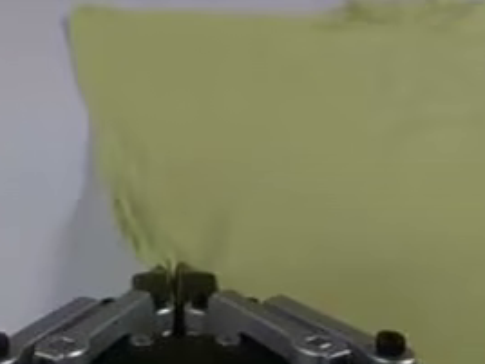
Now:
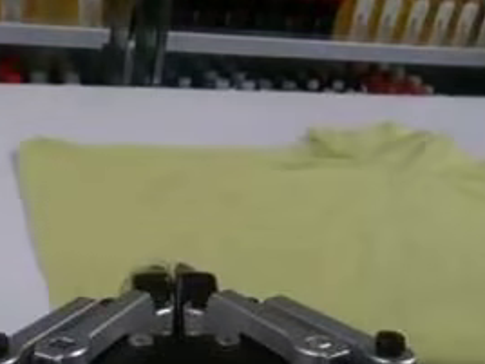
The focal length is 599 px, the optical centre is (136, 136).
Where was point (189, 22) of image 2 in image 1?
out of view
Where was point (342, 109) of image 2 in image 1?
out of view
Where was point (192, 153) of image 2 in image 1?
[224, 38]
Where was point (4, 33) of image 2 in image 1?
out of view
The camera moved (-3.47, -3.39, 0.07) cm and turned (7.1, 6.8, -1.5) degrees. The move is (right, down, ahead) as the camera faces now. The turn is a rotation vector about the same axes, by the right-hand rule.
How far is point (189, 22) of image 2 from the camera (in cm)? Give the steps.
Match in image 1: out of view, so can't triangulate
Estimated depth: about 122.4 cm
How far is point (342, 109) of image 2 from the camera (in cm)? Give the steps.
Match in image 1: out of view, so can't triangulate
Estimated depth: about 70.9 cm
